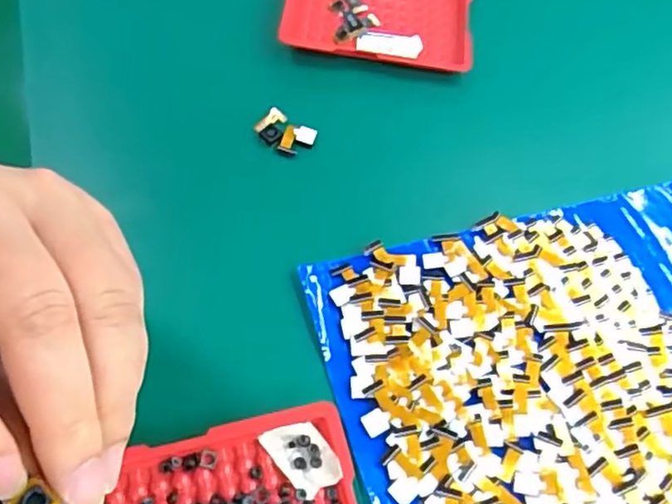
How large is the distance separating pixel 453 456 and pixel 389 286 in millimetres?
71

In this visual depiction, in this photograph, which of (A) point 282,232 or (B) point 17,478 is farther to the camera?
(A) point 282,232

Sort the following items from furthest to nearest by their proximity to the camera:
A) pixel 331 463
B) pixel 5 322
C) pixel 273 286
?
pixel 273 286
pixel 331 463
pixel 5 322

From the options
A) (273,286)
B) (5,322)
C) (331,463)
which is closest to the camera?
(5,322)

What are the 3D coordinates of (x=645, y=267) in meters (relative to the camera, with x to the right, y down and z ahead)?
(0.136, 0.007, 0.290)

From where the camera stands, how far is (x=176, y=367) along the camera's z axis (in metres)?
0.249

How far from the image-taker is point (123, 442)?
0.152m

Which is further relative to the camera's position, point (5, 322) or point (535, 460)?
point (535, 460)

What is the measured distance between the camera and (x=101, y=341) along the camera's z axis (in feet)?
0.473

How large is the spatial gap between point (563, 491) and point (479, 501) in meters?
0.032

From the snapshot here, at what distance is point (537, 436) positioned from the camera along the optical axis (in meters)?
0.248

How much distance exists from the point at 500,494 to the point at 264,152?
179 millimetres

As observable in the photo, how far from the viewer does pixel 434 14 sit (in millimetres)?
349

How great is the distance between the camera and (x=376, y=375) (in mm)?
251

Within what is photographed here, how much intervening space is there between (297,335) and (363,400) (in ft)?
0.128

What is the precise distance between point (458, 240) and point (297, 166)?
0.083 m

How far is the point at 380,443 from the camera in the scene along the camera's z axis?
0.793ft

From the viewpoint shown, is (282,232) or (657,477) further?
(282,232)

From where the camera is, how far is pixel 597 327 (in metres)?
0.272

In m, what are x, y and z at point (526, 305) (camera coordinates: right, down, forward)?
(0.080, 0.023, 0.274)

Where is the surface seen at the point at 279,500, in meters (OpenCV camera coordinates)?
(-0.021, 0.091, 0.228)

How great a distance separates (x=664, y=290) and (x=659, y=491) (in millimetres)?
87

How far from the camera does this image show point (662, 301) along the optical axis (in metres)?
0.284
